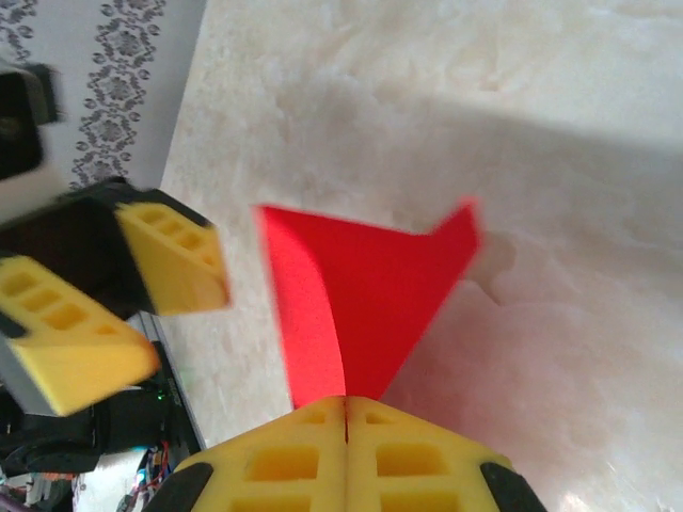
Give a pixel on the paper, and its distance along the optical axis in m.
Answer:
[363, 288], 0.127 m

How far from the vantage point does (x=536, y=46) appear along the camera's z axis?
0.566ft

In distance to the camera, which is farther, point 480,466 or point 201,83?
point 201,83

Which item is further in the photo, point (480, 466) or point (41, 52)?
point (41, 52)

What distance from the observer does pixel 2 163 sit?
16.2 centimetres

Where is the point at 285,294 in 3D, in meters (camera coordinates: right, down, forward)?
(-0.021, 0.013, 0.160)

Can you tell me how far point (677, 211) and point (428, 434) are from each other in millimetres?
116

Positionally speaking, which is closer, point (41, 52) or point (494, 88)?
point (494, 88)

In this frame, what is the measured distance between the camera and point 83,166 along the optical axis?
23.21 inches

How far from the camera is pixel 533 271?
164 mm

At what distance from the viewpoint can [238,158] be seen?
395mm

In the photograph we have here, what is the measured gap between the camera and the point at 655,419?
12.9 cm

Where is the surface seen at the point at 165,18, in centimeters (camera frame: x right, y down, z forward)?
(-23.8, -32.8, 56.2)

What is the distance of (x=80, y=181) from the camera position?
59.6cm

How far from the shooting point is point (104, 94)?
1.851ft

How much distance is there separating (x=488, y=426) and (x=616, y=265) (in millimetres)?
80

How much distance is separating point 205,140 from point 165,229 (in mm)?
320

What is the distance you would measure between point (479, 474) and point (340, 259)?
0.080 meters
